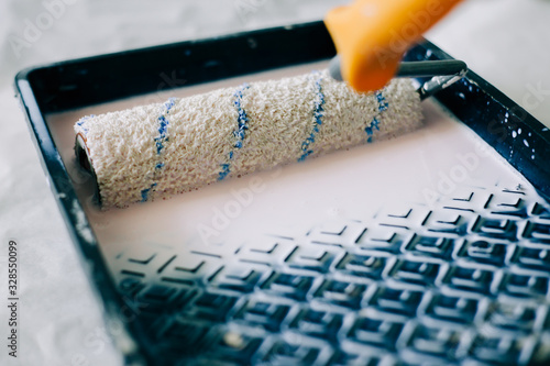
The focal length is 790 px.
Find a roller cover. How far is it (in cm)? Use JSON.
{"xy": [237, 133], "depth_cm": 52.9}
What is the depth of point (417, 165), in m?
0.555
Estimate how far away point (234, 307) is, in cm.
46.2
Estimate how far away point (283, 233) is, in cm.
50.5
